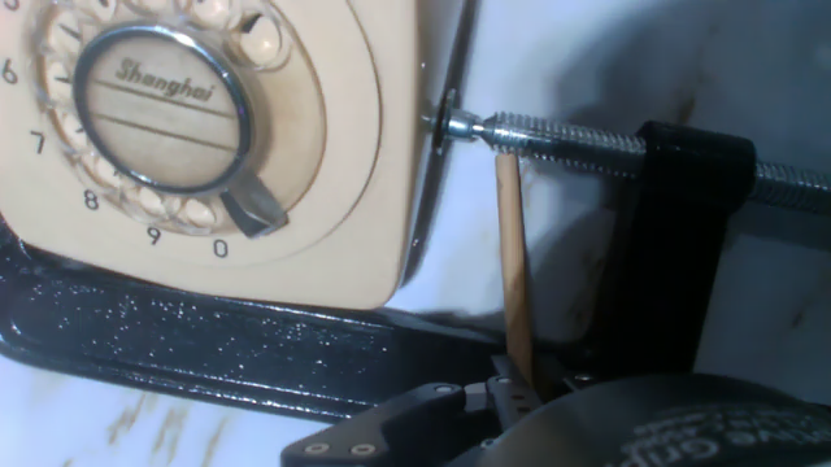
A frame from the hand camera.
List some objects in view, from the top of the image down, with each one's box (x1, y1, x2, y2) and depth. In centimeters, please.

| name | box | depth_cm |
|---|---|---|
| beige rotary telephone | [0, 0, 423, 309] | 15.5 |
| black metal clamp | [587, 122, 757, 377] | 22.6 |

